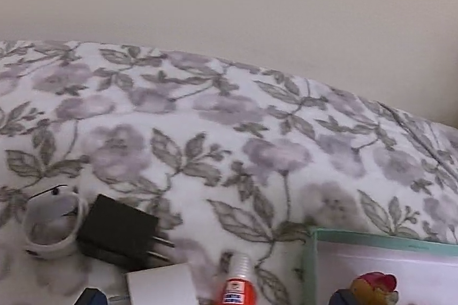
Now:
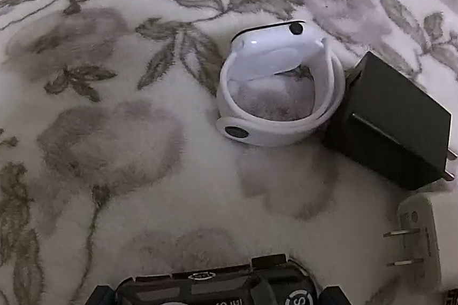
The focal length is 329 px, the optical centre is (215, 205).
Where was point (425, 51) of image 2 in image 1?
[177, 171]
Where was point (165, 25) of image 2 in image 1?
[8, 191]
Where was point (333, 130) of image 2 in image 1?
[82, 246]
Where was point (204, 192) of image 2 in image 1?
[20, 285]
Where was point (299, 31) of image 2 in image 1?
[57, 192]
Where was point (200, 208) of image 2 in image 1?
[18, 293]
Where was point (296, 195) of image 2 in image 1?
[65, 283]
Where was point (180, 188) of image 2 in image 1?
[9, 284]
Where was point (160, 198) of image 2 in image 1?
[1, 289]
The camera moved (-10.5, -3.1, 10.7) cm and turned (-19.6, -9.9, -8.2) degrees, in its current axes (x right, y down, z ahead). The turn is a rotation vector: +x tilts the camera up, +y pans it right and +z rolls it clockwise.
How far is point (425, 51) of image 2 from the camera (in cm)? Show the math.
In image 1: (177, 171)
Lens distortion: too large to triangulate
Depth ≈ 15.9 cm
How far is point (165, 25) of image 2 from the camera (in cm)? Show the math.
In image 1: (8, 191)
Lens distortion: too large to triangulate
Depth ≈ 15.2 cm
